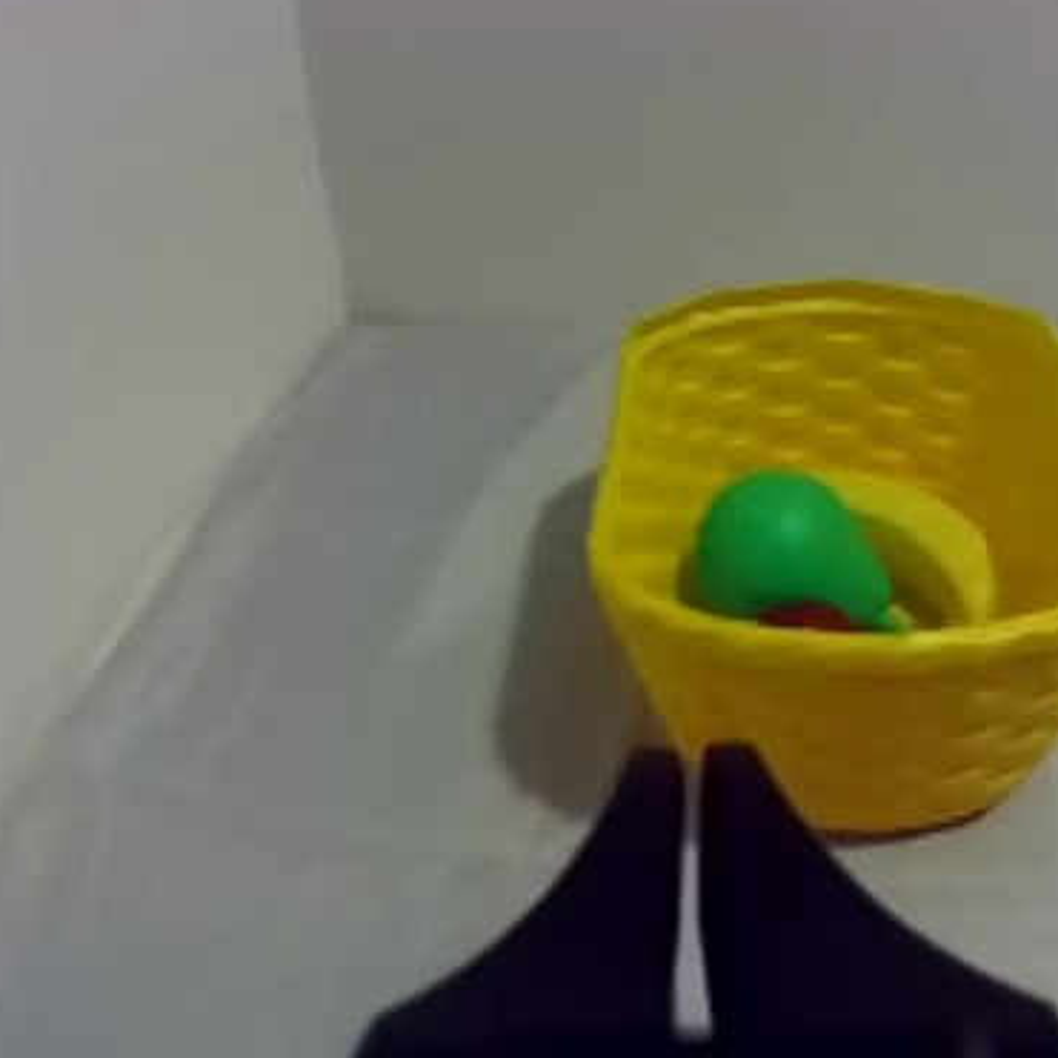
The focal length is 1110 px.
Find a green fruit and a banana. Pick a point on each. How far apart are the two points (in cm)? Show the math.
Green fruit: pixel (782, 553), depth ~ 43.3 cm
Banana: pixel (930, 544), depth ~ 46.5 cm
Offset in the image plane ~ 6.8 cm
Depth offset = 46.5 - 43.3 = 3.2 cm
Straight-line distance = sqrt(offset in the image plane**2 + depth offset**2) = sqrt(6.8**2 + 3.2**2) = 7.5 cm
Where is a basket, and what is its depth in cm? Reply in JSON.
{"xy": [902, 384], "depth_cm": 50.5}
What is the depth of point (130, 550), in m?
0.522
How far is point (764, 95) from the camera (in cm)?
63.3
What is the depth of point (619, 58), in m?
0.634
